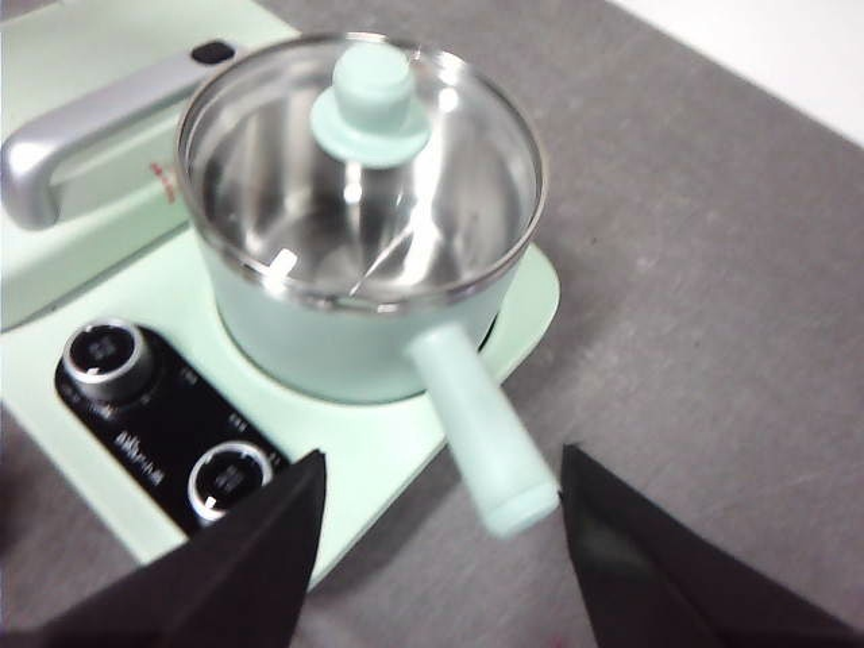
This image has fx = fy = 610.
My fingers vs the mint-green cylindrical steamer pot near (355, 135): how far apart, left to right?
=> left: 3.4 cm
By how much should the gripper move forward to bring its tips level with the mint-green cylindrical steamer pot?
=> 14.1 cm
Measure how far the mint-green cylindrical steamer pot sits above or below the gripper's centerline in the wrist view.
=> up: 5.4 cm
